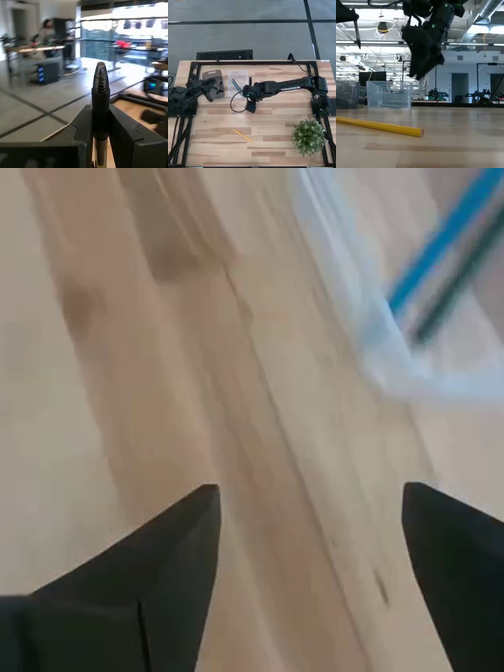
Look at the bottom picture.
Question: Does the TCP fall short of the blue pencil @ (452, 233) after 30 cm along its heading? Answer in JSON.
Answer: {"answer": false}

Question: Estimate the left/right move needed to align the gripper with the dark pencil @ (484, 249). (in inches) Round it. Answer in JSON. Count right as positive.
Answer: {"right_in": 3}

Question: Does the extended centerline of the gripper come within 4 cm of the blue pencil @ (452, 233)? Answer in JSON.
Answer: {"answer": false}

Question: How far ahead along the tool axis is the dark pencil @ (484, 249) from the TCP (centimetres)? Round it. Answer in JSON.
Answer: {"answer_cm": 12}

